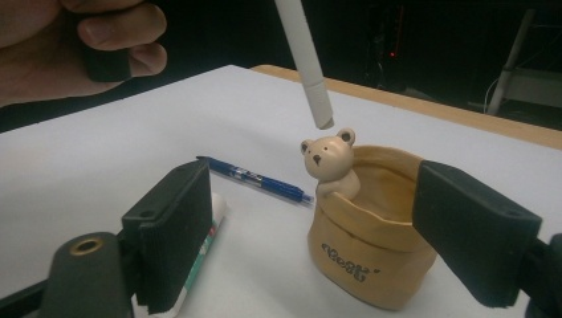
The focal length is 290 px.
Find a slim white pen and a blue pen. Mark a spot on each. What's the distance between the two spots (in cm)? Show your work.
Slim white pen: pixel (309, 80), depth ≈ 16.2 cm
Blue pen: pixel (280, 188), depth ≈ 27.4 cm
Gap across the image ≈ 7.5 cm
Depth gap = 27.4 - 16.2 = 11.2 cm
Straight-line distance = sqrt(gap across the image^2 + depth gap^2) = sqrt(7.5^2 + 11.2^2) = 13.5 cm
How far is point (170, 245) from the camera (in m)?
0.067
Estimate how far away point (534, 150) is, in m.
0.315
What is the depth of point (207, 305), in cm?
18.9
